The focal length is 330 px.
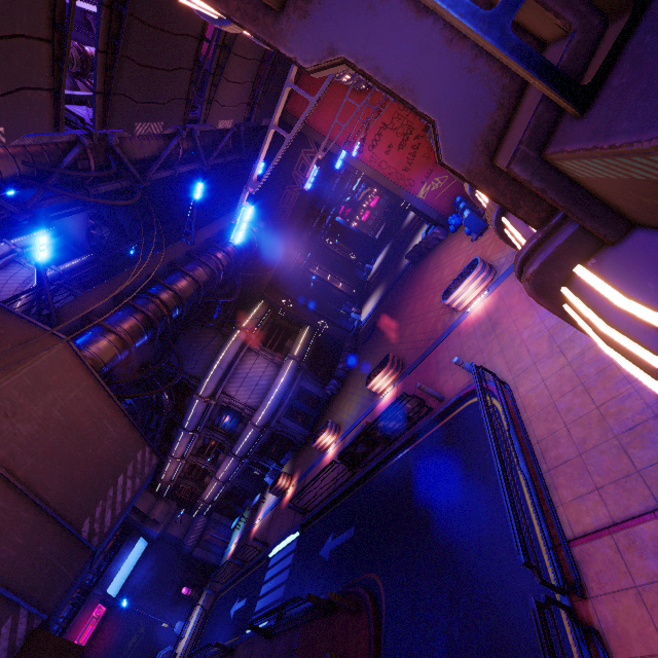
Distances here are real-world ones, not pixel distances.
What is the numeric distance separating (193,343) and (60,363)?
16325mm

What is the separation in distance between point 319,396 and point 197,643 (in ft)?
66.0

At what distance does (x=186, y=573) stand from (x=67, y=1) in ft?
138

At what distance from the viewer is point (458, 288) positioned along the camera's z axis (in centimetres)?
1327

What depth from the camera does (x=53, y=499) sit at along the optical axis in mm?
8023

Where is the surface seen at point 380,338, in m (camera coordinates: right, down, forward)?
(3.56, 0.67, 22.58)

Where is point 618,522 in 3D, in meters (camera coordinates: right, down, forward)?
(4.55, 3.05, 5.18)

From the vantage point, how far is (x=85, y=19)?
12523 millimetres

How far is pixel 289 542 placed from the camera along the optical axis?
18.2m

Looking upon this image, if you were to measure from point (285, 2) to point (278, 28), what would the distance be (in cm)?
12

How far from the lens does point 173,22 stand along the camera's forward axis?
8727 millimetres

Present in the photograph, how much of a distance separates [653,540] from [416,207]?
63.4 feet

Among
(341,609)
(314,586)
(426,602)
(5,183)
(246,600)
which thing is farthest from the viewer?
(246,600)

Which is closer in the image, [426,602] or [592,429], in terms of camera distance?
[592,429]

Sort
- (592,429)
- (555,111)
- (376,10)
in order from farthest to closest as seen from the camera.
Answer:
(592,429), (376,10), (555,111)

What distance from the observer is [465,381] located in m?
10.9

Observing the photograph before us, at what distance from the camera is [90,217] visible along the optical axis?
3105 cm

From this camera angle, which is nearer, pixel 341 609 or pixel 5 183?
pixel 5 183

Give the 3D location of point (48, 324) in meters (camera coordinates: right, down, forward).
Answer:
(-8.88, -0.15, 10.43)

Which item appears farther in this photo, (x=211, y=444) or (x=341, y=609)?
(x=211, y=444)

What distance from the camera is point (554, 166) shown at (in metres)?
1.68

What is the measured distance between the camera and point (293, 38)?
1.90 metres

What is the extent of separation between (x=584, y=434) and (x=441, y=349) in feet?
24.3
